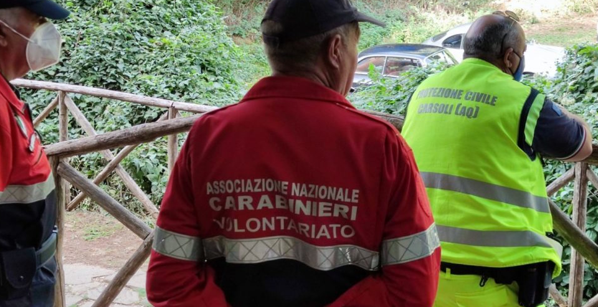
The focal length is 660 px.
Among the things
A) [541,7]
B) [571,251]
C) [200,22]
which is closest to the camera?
[571,251]

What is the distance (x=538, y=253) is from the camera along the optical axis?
209 centimetres

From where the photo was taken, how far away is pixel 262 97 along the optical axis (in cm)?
147

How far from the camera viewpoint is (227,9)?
17.5m

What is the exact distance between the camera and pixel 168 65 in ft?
32.3

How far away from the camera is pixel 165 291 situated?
1483 millimetres

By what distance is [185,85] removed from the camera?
948cm

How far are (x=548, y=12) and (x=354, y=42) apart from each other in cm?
1982

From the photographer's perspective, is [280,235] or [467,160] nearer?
[280,235]

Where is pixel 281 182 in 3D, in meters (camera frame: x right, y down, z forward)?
(-0.04, 0.06, 1.42)

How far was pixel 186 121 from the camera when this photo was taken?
304 cm

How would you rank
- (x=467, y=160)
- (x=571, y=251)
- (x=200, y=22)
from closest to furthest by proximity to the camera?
(x=467, y=160)
(x=571, y=251)
(x=200, y=22)

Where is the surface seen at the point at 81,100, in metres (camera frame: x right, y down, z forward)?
(-3.07, -0.75, 9.25)

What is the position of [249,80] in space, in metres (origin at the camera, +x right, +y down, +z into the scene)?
(-0.94, -1.39, 12.47)

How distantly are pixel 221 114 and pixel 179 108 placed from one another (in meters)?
4.87

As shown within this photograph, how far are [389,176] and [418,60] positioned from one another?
10.1 m

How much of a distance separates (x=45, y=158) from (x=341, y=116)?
1.27 metres

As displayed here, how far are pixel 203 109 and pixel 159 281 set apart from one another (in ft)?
14.3

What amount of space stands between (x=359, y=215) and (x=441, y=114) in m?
0.92

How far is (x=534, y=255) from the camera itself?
6.84ft

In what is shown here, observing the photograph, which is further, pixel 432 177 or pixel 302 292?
pixel 432 177

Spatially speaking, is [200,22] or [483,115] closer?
[483,115]

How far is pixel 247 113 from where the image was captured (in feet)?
4.79
